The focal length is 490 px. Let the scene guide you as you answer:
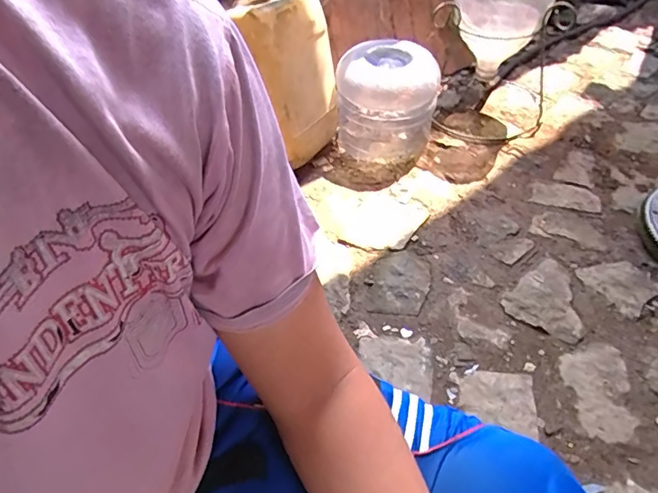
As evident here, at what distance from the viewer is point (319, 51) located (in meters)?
1.172

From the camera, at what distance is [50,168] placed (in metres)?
0.211

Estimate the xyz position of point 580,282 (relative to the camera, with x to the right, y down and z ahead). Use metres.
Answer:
(0.533, 0.076, 1.039)

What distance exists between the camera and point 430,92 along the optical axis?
115.8 centimetres

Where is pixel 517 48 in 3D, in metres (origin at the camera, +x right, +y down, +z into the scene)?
(0.437, -0.460, 1.135)

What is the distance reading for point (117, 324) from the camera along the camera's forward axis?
266 millimetres

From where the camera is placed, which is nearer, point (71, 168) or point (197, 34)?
point (71, 168)

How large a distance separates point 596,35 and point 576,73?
0.191 m

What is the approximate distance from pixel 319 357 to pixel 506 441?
0.236 m

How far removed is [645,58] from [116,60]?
1823 mm

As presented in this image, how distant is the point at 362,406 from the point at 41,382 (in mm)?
241

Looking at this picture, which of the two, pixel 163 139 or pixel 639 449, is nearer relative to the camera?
pixel 163 139

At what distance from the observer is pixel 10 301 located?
8.44 inches

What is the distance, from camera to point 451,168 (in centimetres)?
129.0

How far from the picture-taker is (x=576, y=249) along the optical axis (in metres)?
1.098

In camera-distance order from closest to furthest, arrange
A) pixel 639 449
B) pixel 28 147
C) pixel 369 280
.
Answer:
pixel 28 147 → pixel 639 449 → pixel 369 280

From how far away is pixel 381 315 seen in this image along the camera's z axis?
1007 millimetres

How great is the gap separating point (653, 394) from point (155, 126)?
0.960 meters

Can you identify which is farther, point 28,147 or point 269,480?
point 269,480

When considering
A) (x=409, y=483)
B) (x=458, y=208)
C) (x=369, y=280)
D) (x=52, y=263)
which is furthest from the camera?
(x=458, y=208)

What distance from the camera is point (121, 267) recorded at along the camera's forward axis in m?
0.257

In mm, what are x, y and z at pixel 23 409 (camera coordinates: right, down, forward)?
(-147, 78, 235)

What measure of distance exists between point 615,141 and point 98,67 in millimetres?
1423
